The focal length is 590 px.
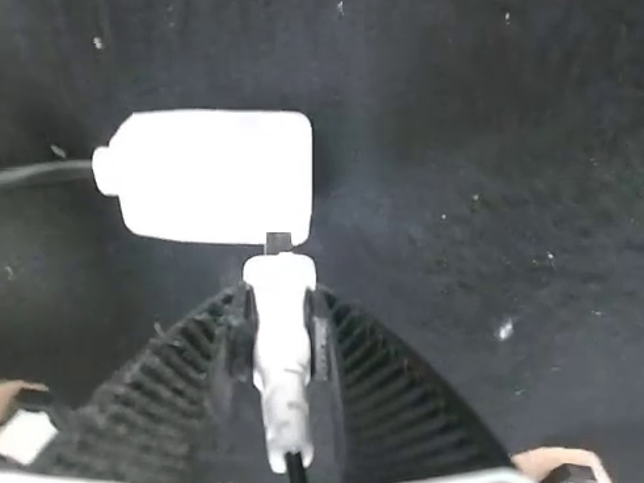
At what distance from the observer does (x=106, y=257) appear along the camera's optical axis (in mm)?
183

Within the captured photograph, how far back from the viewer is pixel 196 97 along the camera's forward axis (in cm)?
15.2

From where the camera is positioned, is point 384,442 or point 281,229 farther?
point 281,229

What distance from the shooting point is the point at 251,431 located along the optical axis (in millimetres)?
232

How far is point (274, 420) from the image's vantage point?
0.380 feet

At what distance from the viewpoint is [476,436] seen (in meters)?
0.089

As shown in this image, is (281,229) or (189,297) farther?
(189,297)

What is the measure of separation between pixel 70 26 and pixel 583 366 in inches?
7.65

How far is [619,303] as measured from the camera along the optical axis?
197 mm

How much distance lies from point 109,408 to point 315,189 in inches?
3.62

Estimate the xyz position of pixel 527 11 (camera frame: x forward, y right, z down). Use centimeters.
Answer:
(14.1, 4.9, -5.5)

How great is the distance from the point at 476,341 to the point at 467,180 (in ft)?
0.215

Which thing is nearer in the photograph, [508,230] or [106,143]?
[106,143]

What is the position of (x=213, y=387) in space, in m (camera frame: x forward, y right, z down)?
(0.099, -0.018, 0.024)

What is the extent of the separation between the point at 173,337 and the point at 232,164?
49 mm

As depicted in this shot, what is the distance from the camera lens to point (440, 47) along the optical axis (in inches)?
5.72

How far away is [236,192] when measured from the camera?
0.478 feet

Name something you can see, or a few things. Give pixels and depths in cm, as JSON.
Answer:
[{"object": "plug", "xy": [282, 341], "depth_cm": 12.3}, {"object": "socket", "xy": [210, 176], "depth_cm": 14.4}]
